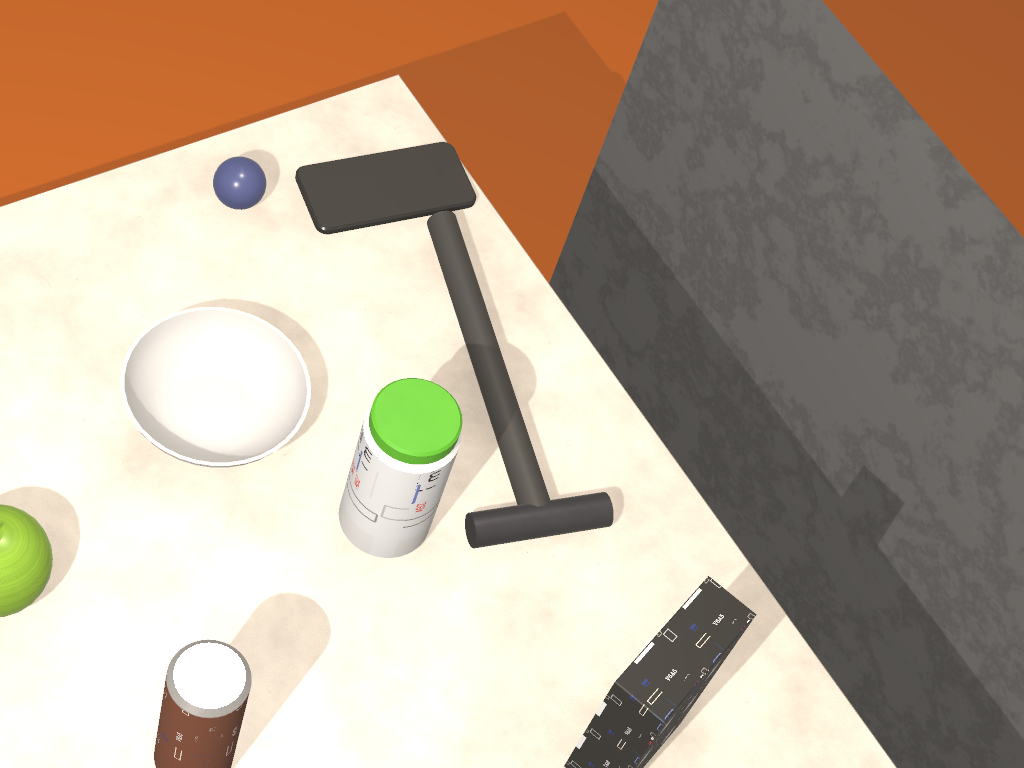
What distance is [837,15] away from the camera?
2.771 metres

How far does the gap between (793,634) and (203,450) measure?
0.465 meters

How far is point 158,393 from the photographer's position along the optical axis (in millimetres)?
1480

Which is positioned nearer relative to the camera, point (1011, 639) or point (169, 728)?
point (169, 728)

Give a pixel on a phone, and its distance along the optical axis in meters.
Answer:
(384,187), 1.632 meters

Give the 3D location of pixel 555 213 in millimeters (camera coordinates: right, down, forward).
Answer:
(55, -214, 2464)

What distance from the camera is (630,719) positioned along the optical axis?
1.250 meters

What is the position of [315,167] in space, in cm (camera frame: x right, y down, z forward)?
(-16.3, -17.9, 162.8)

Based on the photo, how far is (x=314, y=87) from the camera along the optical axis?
2493 mm

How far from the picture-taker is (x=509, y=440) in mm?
1503

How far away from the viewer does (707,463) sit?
211.5 cm

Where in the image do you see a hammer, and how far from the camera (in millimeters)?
(505,416), 1513 millimeters

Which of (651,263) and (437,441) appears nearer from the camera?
(437,441)

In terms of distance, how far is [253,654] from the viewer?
138.7 centimetres

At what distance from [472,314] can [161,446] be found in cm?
27.9

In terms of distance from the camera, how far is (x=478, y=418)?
1536mm

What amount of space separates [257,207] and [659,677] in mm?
574

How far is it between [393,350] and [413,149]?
202 millimetres

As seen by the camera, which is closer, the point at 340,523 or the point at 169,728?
the point at 169,728
